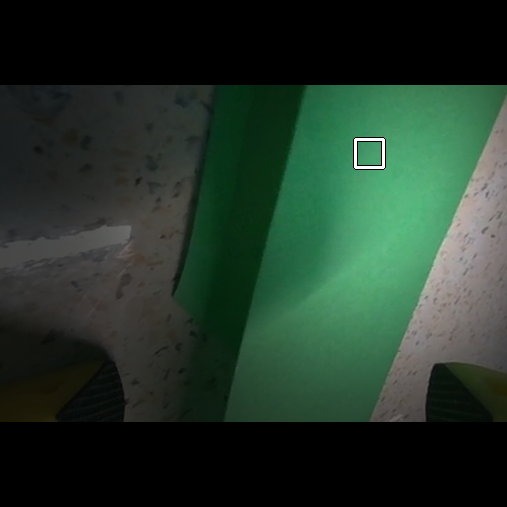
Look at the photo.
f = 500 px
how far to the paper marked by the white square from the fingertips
0.048 meters

